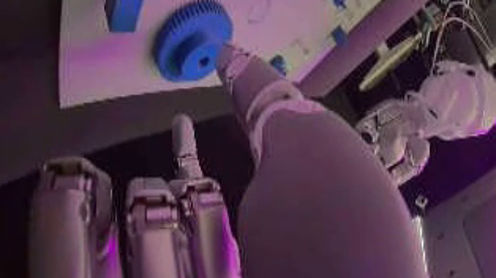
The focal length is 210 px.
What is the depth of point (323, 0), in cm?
19.6
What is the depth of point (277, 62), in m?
0.244
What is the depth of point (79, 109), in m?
0.133
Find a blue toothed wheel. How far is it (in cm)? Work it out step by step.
Location: (188, 43)
Opposite edges: (171, 79), (213, 0)
Apparent span = sqrt((213 - 171)^2 + (79 - 0)^2) = 89 px
Real span ≈ 5.3 cm
Depth = focal length * real span / apparent span = 210 * 5.3 / 89 = 12.5 cm
